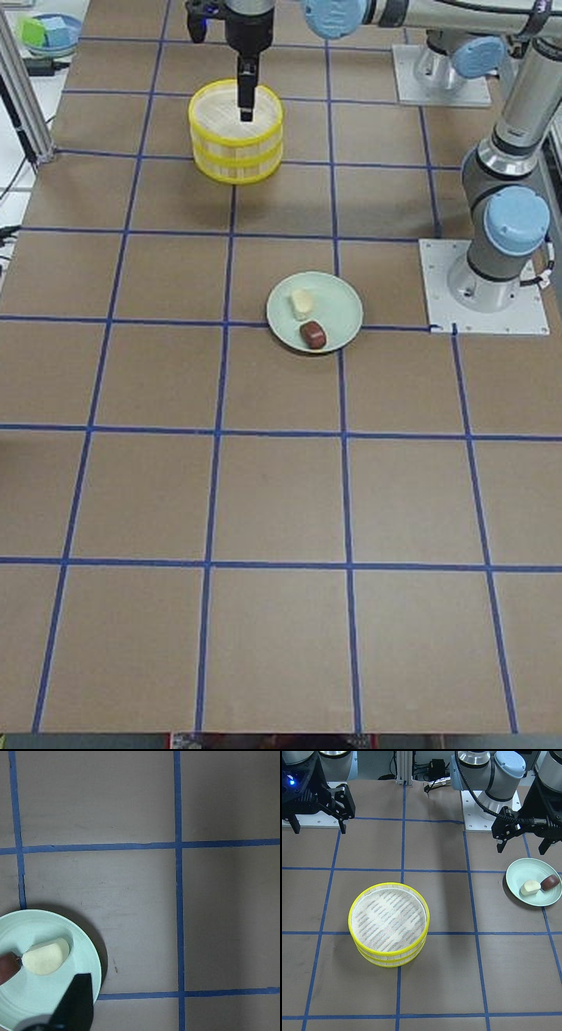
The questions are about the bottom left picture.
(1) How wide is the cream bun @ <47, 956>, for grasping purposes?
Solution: I'd estimate 4.4 cm.
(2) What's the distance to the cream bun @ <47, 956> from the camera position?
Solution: Maybe 46.6 cm.
